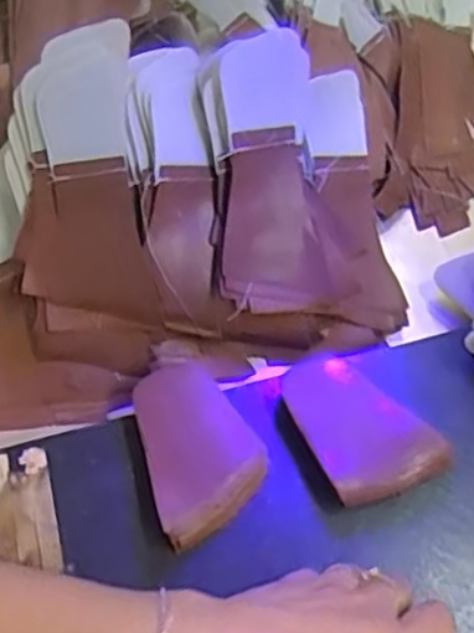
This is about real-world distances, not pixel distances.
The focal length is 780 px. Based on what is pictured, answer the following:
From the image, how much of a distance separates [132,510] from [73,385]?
8.5 centimetres

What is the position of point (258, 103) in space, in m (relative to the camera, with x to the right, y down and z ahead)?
(0.012, -0.121, 0.436)

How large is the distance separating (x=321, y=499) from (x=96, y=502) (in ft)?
0.389

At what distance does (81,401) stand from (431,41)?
0.367m

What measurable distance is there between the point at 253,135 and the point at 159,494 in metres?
0.198

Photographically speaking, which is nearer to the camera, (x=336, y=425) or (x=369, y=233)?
(x=336, y=425)

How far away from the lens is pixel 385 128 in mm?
514

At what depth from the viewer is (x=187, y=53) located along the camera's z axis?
44.8cm

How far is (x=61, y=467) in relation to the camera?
429mm

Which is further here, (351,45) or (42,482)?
(351,45)

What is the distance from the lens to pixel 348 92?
0.477 metres

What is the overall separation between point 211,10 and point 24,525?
0.403 m

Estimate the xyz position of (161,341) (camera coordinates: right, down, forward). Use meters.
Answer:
(-0.044, 0.014, 0.464)

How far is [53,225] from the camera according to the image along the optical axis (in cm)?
43.8

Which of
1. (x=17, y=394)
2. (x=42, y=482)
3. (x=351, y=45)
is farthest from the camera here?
(x=351, y=45)

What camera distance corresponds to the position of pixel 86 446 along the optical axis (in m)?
0.435

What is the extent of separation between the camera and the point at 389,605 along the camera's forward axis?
0.347 m

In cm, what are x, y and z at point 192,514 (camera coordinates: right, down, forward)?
(-2.2, 9.7, 40.1)

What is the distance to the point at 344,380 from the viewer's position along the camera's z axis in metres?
0.440

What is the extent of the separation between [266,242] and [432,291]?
130 mm

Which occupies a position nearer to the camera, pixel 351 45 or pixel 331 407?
pixel 331 407

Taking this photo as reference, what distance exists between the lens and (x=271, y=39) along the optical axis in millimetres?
429

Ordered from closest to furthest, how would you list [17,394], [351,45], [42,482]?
[42,482] < [17,394] < [351,45]
